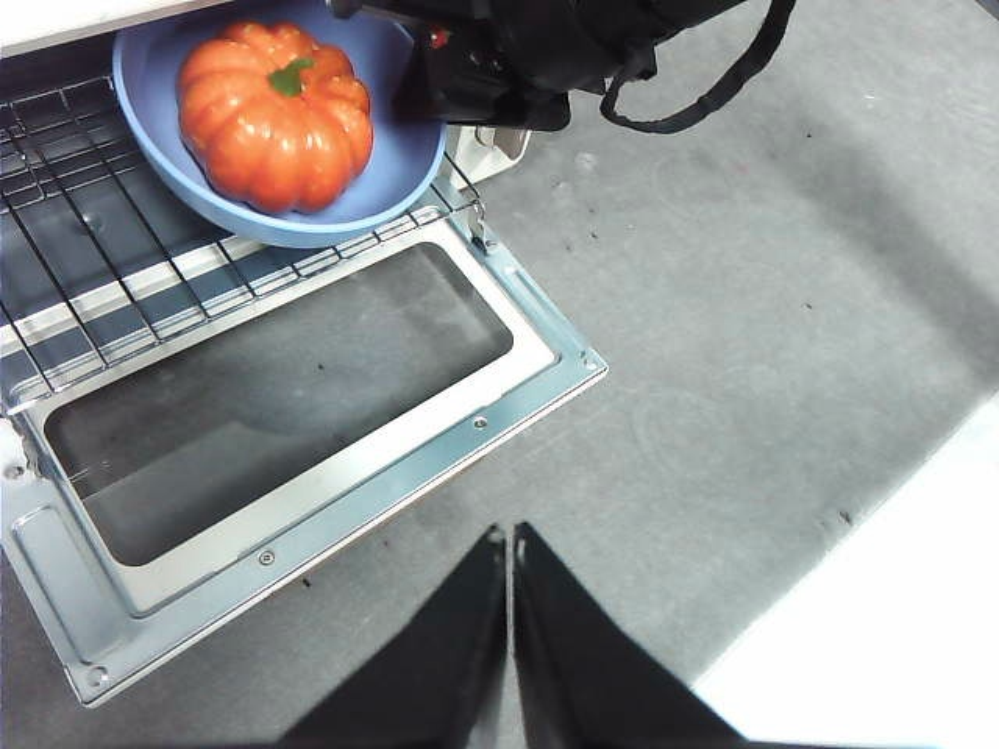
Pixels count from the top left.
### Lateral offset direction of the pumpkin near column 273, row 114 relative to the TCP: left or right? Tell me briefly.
My answer: left.

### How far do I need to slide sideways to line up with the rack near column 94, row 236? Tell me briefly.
Just about 22.2 centimeters left.

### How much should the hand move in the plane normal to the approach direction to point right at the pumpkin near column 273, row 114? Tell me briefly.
It's 10.2 centimeters left and 6.9 centimeters up.

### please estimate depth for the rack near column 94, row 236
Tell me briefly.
Around 37.8 centimeters.

